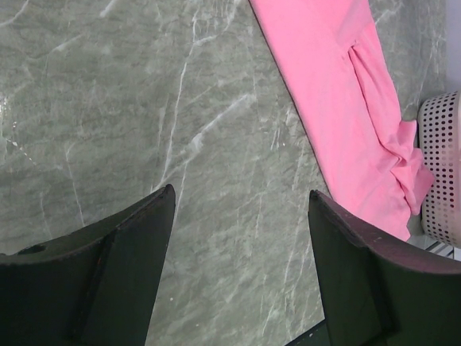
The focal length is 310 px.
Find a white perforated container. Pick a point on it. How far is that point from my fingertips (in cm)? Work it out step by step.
Where the fingertips would meet: at (240, 195), depth ≈ 14.9 cm
White perforated container: at (440, 113), depth ≈ 59.6 cm
Forward = object depth − fingertip depth = 59.6 − 14.9 = 44.7 cm
Right of the fingertips ≈ 36.8 cm
Down from the fingertips ≈ -10.5 cm
Straight-line distance = √(forward² + right² + down²) = √(44.7² + 36.8² + (-10.5)²) = 58.8 cm
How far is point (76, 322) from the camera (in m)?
0.071
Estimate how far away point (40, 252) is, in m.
0.072
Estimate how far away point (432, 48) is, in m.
0.695
